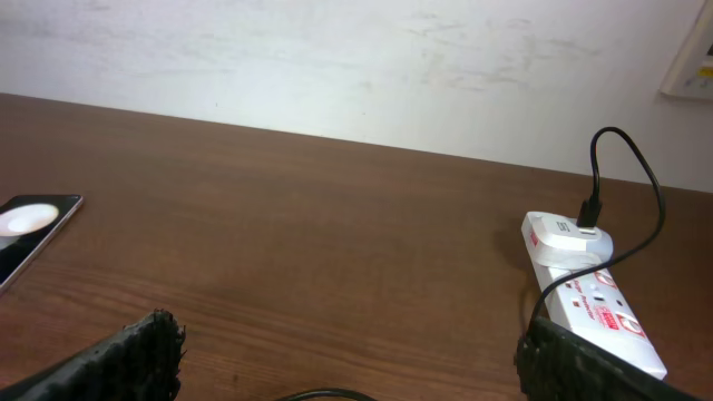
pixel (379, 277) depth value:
0.354 m.
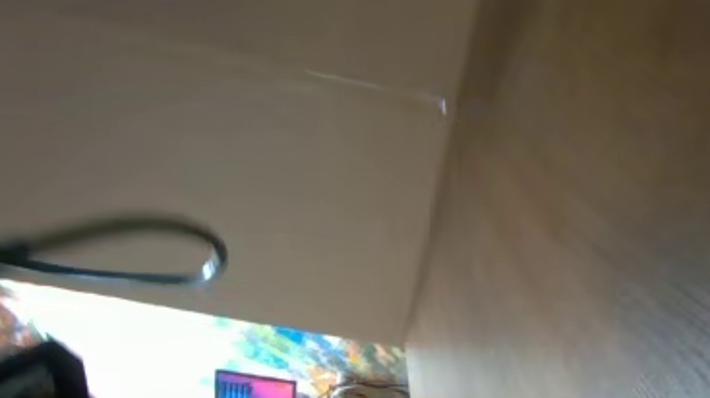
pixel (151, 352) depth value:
2.493 m.
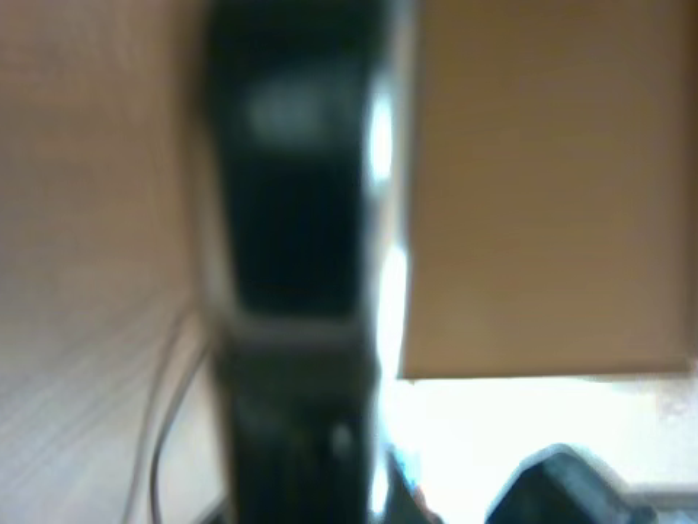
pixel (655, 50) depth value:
0.752 m.
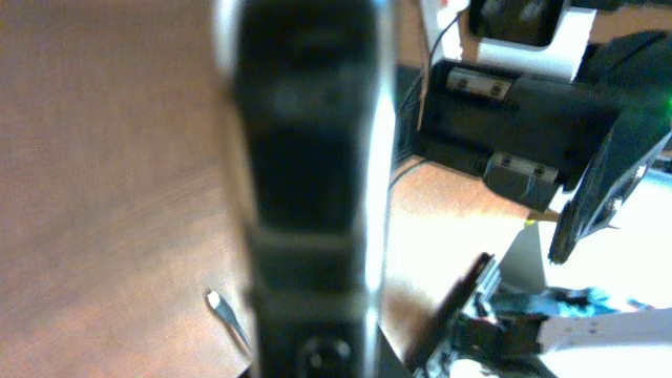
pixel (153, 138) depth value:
0.252 m.
